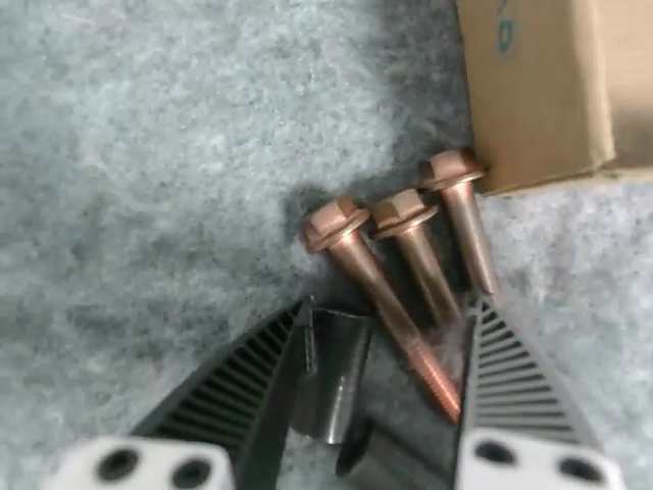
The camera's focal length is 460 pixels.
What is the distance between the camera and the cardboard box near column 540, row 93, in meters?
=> 0.111 m
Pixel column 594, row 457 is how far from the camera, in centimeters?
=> 7.0 cm
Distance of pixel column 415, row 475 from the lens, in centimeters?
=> 12.4 cm
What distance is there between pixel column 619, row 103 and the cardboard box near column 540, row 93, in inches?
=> 2.6 in
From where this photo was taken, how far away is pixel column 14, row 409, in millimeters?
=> 121 mm
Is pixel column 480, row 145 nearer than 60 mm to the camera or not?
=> no
